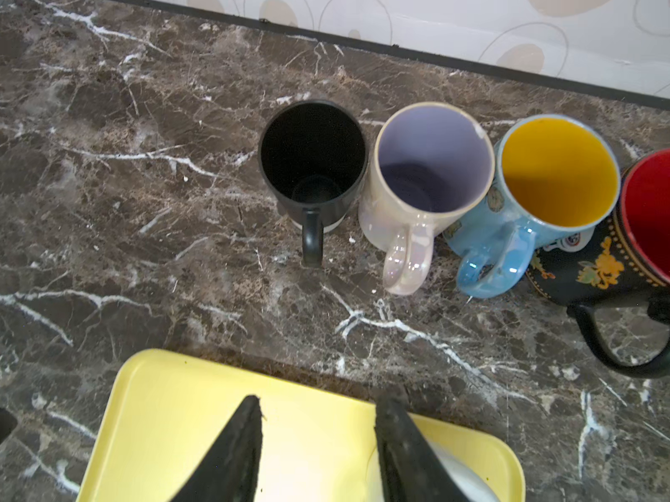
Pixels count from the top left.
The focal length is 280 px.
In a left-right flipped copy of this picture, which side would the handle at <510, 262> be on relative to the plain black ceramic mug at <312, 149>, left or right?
left
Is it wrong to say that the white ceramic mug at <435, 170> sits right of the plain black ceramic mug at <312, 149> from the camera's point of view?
no
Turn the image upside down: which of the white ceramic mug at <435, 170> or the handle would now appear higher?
the handle
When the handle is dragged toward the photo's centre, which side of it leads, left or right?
left
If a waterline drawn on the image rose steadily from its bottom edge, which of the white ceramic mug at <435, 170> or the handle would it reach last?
the white ceramic mug
